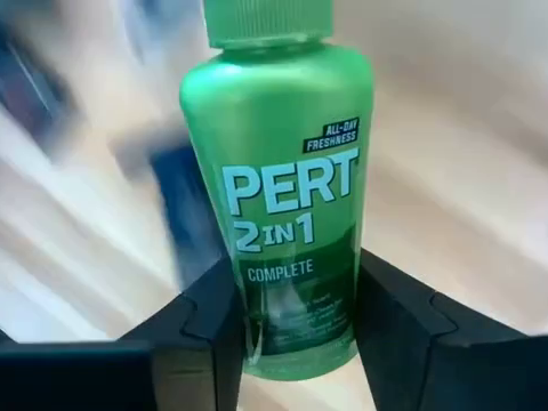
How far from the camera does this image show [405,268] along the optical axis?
192mm

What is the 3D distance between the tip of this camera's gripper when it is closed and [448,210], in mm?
103

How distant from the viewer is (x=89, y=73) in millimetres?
233

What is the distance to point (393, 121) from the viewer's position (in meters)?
0.179

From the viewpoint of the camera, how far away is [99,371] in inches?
1.38

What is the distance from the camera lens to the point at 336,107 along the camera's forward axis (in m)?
0.061

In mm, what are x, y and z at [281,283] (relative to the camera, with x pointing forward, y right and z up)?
(74, 1, -16)

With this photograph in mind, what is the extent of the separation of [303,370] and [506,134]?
143 millimetres

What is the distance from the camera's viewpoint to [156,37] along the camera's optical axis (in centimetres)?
21.1

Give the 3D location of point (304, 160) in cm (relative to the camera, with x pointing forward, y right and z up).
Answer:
(6.3, 0.5, 0.8)

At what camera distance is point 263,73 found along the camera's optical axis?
58 mm

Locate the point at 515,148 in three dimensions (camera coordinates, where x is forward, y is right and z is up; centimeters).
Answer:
(16.5, 10.7, 2.5)

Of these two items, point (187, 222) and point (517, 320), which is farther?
point (187, 222)

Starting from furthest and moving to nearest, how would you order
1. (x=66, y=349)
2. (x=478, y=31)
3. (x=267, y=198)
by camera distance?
(x=478, y=31) → (x=267, y=198) → (x=66, y=349)

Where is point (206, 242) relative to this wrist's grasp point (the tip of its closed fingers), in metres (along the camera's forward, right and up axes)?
(0.120, -0.051, -0.005)

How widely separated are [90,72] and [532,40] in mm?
237

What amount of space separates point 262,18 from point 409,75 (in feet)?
0.445

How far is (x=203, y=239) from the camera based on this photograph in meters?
0.229

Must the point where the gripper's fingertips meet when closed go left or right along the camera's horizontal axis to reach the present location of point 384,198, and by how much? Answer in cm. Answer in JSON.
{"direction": "right", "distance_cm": 4.6}

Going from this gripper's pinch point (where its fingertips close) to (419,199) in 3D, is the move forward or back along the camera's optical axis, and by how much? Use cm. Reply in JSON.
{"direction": "forward", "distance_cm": 7.3}

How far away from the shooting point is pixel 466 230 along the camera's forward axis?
0.585 feet

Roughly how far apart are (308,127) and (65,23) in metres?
0.241

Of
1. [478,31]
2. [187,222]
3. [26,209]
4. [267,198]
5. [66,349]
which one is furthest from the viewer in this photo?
[26,209]

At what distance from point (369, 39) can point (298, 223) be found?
14.0 cm

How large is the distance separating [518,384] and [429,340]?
0.73 inches

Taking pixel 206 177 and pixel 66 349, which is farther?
pixel 206 177

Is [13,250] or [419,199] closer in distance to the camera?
[419,199]
